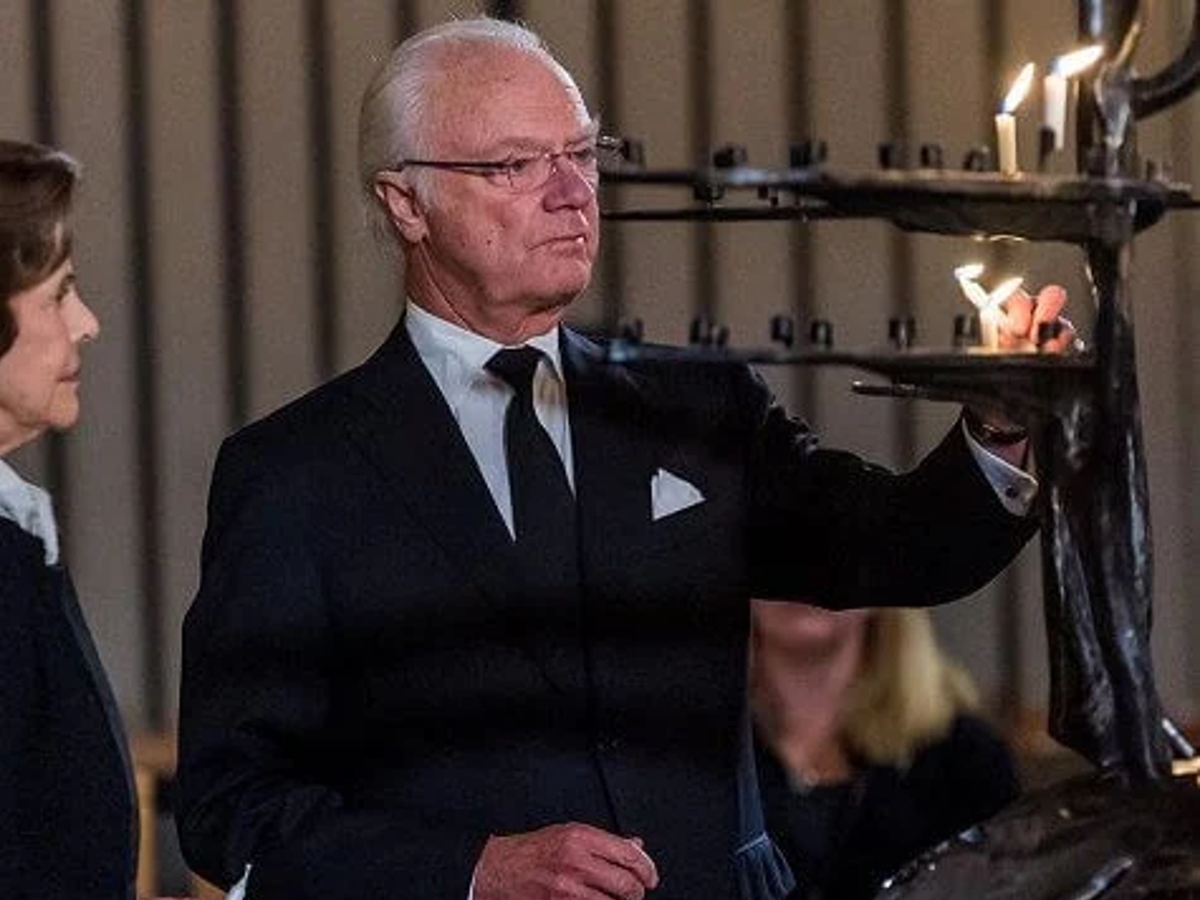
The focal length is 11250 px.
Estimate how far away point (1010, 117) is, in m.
8.160
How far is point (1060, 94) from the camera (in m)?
8.043
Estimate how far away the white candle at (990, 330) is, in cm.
822.7
